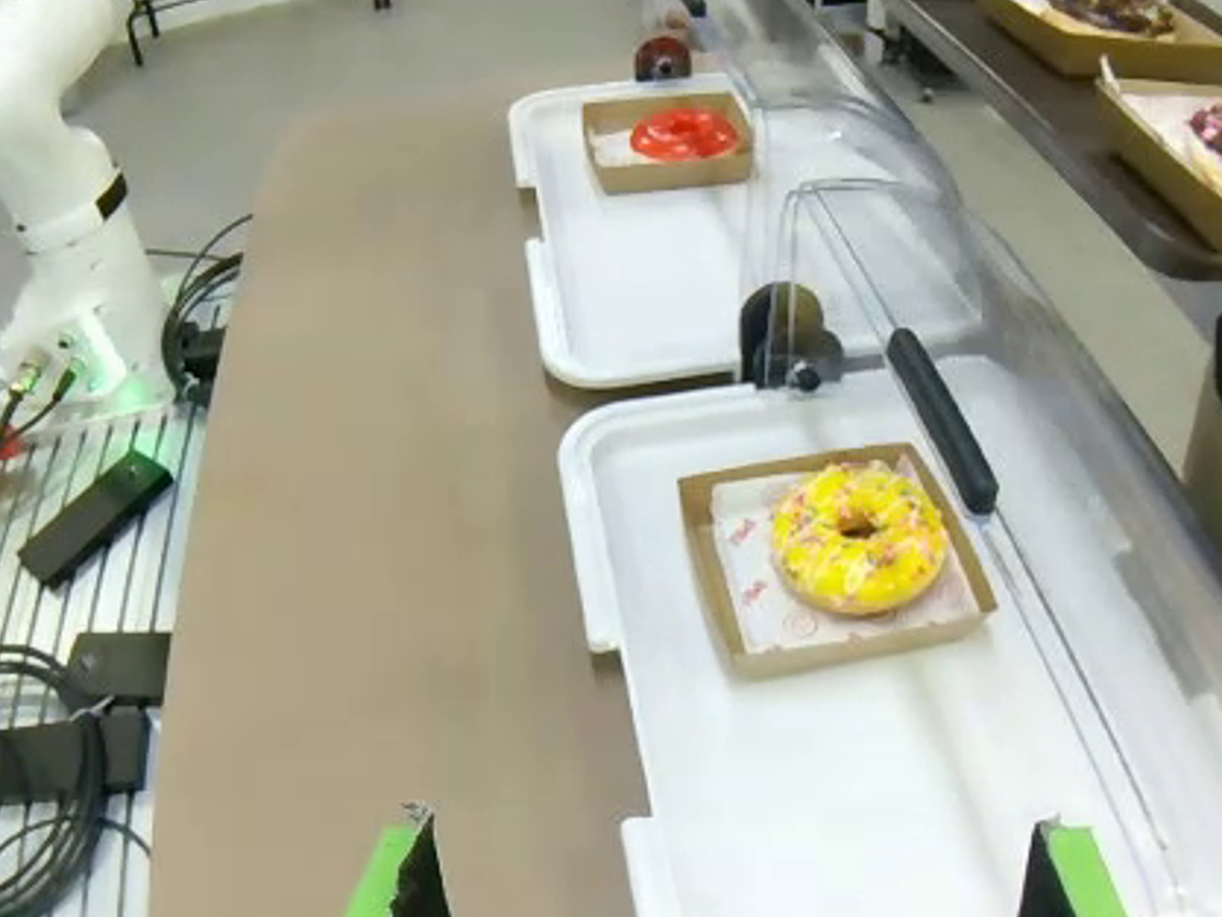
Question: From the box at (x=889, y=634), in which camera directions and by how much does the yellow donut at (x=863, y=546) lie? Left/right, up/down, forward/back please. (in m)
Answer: Left: 0.009 m, then up: 0.044 m, then forward: 0.026 m.

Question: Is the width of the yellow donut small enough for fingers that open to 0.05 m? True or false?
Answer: False.

